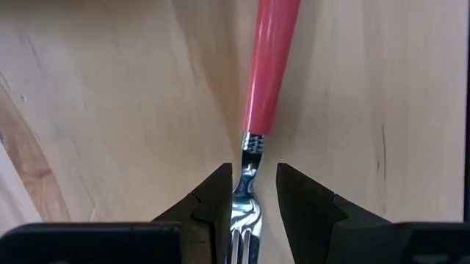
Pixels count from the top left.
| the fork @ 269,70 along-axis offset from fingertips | 0.009 m |
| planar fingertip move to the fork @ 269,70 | right: 0.004 m, up: 0.046 m |
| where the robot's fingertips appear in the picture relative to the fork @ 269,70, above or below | below |
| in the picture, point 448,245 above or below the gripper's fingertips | below |
